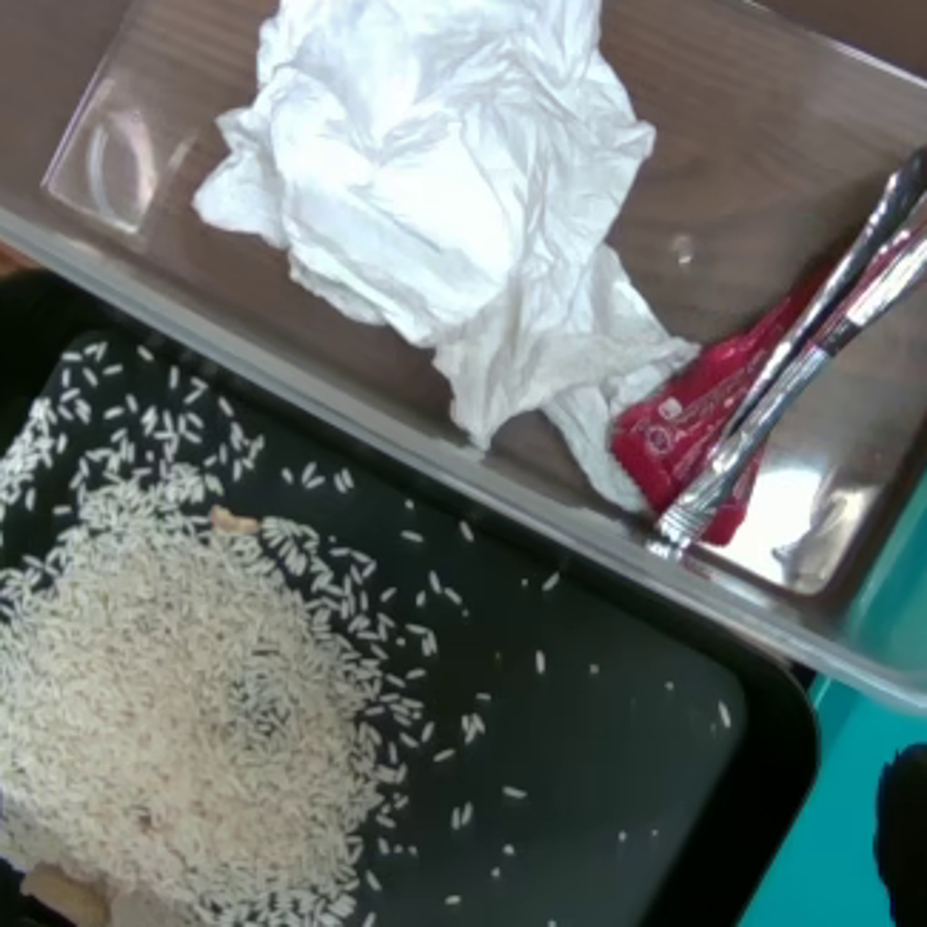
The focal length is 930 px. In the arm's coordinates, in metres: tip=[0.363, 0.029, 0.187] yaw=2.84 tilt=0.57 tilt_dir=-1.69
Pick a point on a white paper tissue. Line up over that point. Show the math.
White paper tissue: pixel (443, 141)
Spot straight below the gripper: (511, 628)
Offset right in the image ≈ -0.018 m
Offset up in the image ≈ 0.141 m
Image right, in the arm's axes = (cos(yaw), sin(yaw)) = (cos(2.84), sin(2.84)) = (-0.955, 0.297)
Image up, in the arm's axes = (-sin(yaw), cos(yaw)) = (-0.297, -0.955)
Move = offset right × image right + offset up × image up = -0.018 × (-0.955, 0.297) + 0.141 × (-0.297, -0.955) = (-0.025, -0.140) m
New position = tip + move = (0.363, 0.029) + (-0.025, -0.140) = (0.338, -0.111) m
Length of the move = √((-0.025)² + (-0.140)²) = 0.142 m
Lined up before the move (within 0.02 m)? 0.142 ≥ 0.02, so no
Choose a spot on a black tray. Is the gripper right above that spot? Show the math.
Black tray: pixel (646, 828)
Spot straight below the gripper: (511, 628)
Offset right in the image ≈ 0.040 m
Offset up in the image ≈ -0.059 m
Image right, in the arm's axes = (cos(yaw), sin(yaw)) = (cos(2.84), sin(2.84)) = (-0.955, 0.297)
Image up, in the arm's axes = (-sin(yaw), cos(yaw)) = (-0.297, -0.955)
Move = offset right × image right + offset up × image up = 0.040 × (-0.955, 0.297) + (-0.059) × (-0.297, -0.955) = (-0.021, 0.068) m
New position = tip + move = (0.363, 0.029) + (-0.021, 0.068) = (0.342, 0.097) m
Length of the move = √((-0.021)² + 0.068²) = 0.071 m
Lined up (within 0.02 m)? 0.071 ≥ 0.02, so no
